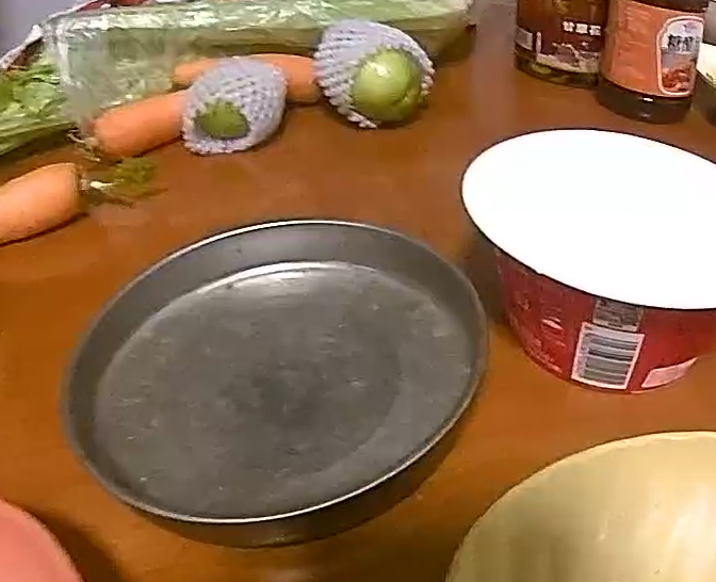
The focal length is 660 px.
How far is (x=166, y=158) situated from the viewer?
374 mm

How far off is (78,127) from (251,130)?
13.7cm

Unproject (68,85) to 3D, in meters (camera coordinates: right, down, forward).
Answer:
(-0.184, -0.138, 0.377)

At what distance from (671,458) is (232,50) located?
353mm

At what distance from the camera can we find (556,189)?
23.1cm

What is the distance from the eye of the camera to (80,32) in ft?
1.208

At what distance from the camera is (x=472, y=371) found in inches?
7.48

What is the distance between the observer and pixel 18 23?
1164 mm

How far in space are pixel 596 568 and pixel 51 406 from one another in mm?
192

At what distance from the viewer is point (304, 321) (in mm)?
240

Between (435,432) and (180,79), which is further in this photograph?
(180,79)

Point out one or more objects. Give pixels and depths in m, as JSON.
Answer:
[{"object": "flat grey metal plate", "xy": [278, 377], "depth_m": 0.219}]

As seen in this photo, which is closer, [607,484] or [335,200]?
[607,484]

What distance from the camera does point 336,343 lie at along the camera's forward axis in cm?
22.9

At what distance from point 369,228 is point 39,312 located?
0.489 feet

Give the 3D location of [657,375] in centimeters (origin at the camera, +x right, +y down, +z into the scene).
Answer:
(9.7, 2.5, 19.5)

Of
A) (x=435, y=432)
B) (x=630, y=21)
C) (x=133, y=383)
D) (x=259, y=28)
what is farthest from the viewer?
(x=259, y=28)

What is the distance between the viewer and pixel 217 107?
0.346 meters
